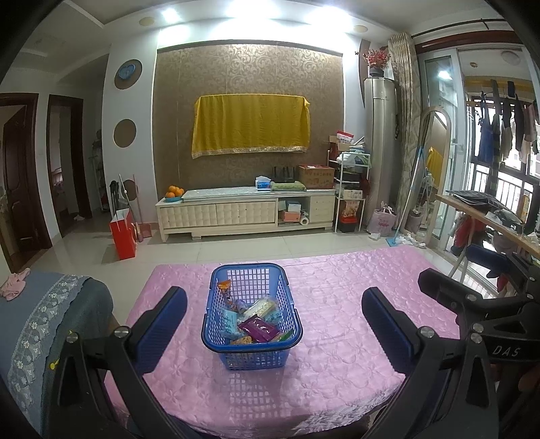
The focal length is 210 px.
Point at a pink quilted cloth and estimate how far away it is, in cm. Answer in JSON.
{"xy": [338, 321], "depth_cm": 49.9}
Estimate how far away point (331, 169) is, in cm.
193.7
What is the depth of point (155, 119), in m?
1.676
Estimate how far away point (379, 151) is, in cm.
182.7
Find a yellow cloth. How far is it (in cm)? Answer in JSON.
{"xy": [250, 125], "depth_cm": 183.0}
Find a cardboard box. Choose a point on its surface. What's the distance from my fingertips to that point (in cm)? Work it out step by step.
Where the fingertips would meet: at (273, 280), depth: about 13.1 cm
Cardboard box: at (316, 176), depth: about 194.2 cm
Forward = object depth - fingertip depth = 194.2 - 13.1 = 181.1 cm
Right of the fingertips: about 42.1 cm
Down from the fingertips: about -51.8 cm
Total distance = sqrt(forward^2 + right^2 + down^2) = sqrt(181.1^2 + 42.1^2 + (-51.8)^2) = 193.0 cm
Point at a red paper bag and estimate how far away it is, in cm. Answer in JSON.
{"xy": [123, 233], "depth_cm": 140.3}
